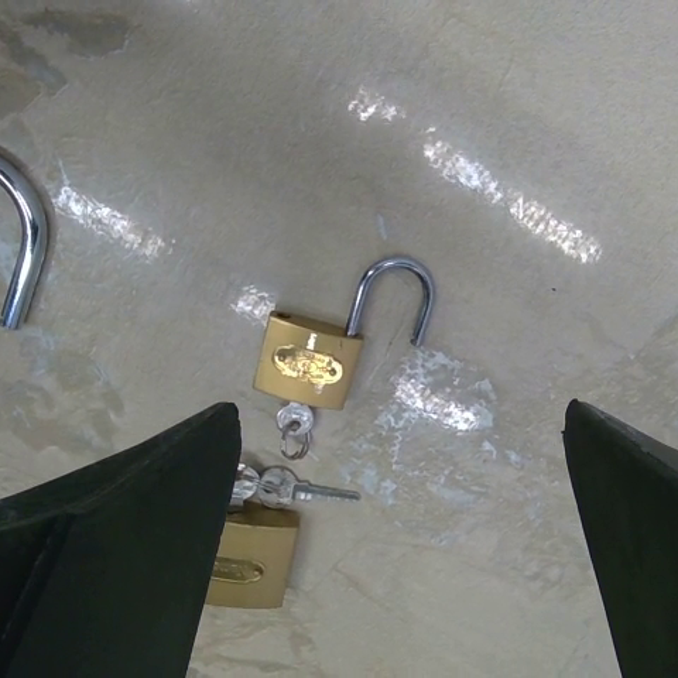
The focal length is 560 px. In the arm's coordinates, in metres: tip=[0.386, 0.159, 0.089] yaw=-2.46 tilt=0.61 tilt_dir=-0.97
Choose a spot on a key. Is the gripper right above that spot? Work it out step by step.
Key: pixel (293, 420)
Spot straight below the gripper: (393, 341)
Error right in the image ≈ -0.042 m
Error up in the image ≈ -0.033 m
Image right, in the arm's axes = (cos(yaw), sin(yaw)) = (cos(-2.46), sin(-2.46)) = (-0.777, -0.630)
Image up, in the arm's axes = (-sin(yaw), cos(yaw)) = (0.630, -0.777)
Move = error right * image right + error up * image up = -0.042 * (-0.777, -0.630) + (-0.033) * (0.630, -0.777) = (0.012, 0.052) m
New position = tip + move = (0.386, 0.159) + (0.012, 0.052) = (0.398, 0.211) m
Distance to move = sqrt(0.012^2 + 0.052^2) = 0.053 m
Lined up (within 0.02 m)? 0.053 >= 0.02, so no
